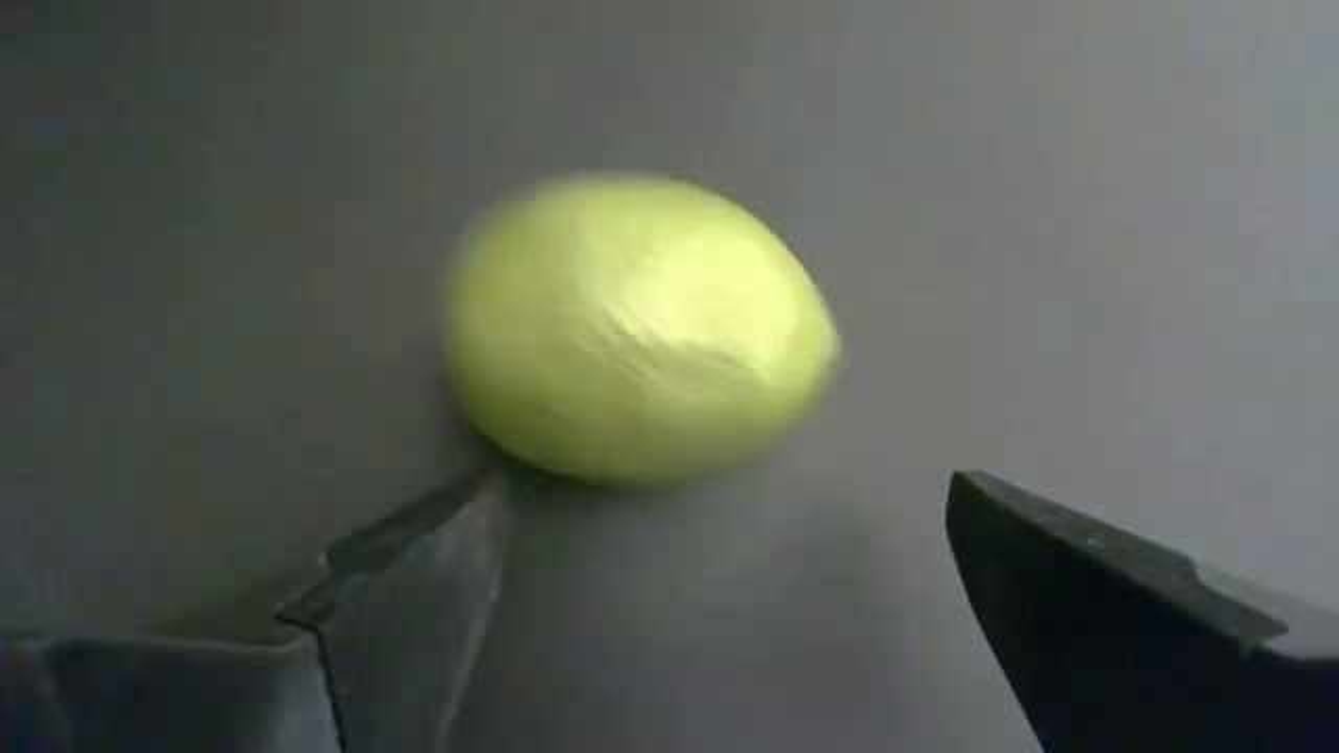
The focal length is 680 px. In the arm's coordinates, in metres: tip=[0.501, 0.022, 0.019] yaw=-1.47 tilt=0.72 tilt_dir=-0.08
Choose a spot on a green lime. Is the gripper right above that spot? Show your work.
Green lime: pixel (637, 325)
Where the gripper would land: (715, 514)
Error right in the image: about -0.019 m
Error up in the image: about 0.018 m
Image right, in the arm's axes = (cos(yaw), sin(yaw)) = (cos(-1.47), sin(-1.47)) = (0.101, -0.995)
Image up, in the arm's axes = (-sin(yaw), cos(yaw)) = (0.995, 0.101)
Move = error right * image right + error up * image up = -0.019 * (0.101, -0.995) + 0.018 * (0.995, 0.101) = (0.016, 0.021) m
Goal = tip + move = (0.501, 0.022) + (0.016, 0.021) = (0.517, 0.043) m
Length of the move = sqrt(0.016^2 + 0.021^2) = 0.026 m
Lined up (within 0.02 m)? 0.026 >= 0.02, so no
